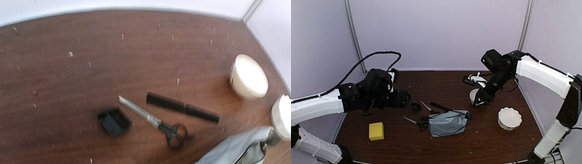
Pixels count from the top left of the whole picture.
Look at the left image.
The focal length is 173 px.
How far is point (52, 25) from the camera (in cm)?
39.3
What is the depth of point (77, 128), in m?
0.295
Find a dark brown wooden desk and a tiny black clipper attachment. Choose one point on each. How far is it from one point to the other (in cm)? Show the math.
Dark brown wooden desk: at (43, 81), depth ≈ 32.1 cm
Tiny black clipper attachment: at (114, 121), depth ≈ 30.4 cm
Offset across the image ≈ 17.2 cm
Depth offset = 32.1 - 30.4 = 1.7 cm
Total distance = sqrt(offset across the image^2 + depth offset^2) = sqrt(17.2^2 + 1.7^2) = 17.3 cm
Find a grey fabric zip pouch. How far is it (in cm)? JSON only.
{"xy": [223, 163], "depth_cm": 21.4}
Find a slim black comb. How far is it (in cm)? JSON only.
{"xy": [182, 108], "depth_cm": 35.2}
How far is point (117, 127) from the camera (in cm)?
29.7
